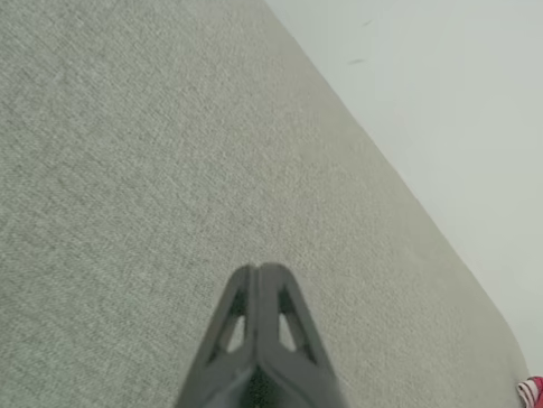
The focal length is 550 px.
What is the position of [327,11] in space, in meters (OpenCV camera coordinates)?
(0.060, -0.212, 0.618)

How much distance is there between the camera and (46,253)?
0.160 m

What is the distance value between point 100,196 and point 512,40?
596 millimetres

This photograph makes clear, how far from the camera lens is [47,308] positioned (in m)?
0.154

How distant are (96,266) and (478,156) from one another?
67.5 cm

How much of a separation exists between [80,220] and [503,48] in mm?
608

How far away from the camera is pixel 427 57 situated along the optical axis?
2.155ft

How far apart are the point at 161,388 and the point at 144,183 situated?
77 mm

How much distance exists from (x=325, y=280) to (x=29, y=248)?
0.561 ft

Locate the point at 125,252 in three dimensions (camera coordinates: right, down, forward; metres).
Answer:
(-0.051, 0.017, 0.186)

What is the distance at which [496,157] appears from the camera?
0.755 metres

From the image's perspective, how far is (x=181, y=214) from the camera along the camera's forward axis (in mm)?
218

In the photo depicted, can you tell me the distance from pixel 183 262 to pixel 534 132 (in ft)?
2.114

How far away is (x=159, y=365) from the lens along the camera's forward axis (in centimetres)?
17.8

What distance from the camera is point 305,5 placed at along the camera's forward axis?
0.612 metres

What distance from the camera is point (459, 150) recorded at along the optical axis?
0.746 meters

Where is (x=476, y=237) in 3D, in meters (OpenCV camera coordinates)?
(0.312, 0.052, 0.855)

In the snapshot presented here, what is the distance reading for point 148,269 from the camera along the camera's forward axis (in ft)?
0.628
